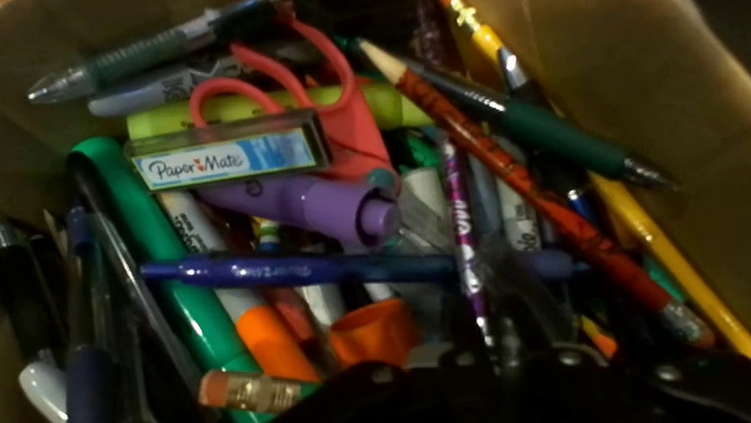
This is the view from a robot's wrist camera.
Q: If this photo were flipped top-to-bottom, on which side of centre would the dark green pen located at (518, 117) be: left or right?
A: right
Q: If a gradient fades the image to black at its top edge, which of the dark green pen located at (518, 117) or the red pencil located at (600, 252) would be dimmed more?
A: the dark green pen
